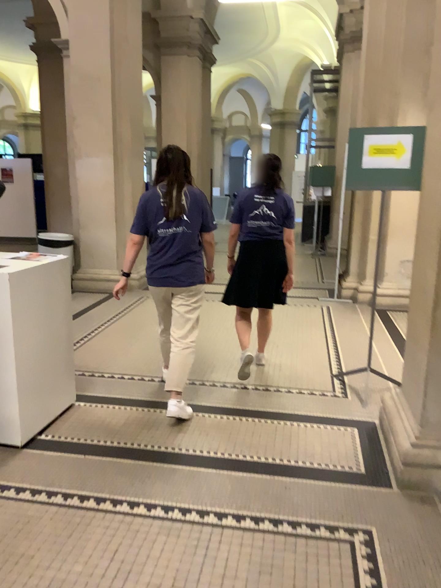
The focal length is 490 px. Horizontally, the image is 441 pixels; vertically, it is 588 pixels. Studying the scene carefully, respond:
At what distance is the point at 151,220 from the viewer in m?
3.05

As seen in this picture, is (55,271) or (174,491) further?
(55,271)

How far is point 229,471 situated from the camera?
253 centimetres

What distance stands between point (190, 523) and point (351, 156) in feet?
8.25

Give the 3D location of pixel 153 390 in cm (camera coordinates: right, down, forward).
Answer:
(-47, 73, 349)

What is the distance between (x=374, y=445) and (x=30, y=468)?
1.87 metres

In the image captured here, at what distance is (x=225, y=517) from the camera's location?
2164 mm

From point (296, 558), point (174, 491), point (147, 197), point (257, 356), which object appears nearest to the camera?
point (296, 558)

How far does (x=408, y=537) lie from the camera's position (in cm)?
207

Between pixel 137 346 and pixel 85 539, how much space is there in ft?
7.66

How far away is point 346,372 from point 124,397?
1684mm

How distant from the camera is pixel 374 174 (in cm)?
326

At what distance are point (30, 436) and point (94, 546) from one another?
0.98 meters

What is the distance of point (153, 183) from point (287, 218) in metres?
1.07

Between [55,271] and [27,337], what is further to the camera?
[55,271]

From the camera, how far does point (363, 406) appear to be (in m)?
3.25

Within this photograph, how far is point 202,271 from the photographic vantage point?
121 inches

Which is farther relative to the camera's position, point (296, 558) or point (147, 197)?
point (147, 197)

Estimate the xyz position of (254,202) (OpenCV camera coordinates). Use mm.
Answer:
(260, -629, 3609)

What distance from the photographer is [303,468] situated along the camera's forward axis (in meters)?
2.56

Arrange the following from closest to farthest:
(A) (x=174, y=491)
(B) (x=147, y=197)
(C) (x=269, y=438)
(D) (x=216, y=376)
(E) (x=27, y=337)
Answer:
(A) (x=174, y=491), (E) (x=27, y=337), (C) (x=269, y=438), (B) (x=147, y=197), (D) (x=216, y=376)

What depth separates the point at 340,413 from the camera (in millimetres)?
3150

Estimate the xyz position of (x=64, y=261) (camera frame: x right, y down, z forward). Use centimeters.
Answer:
(-96, -16, 303)
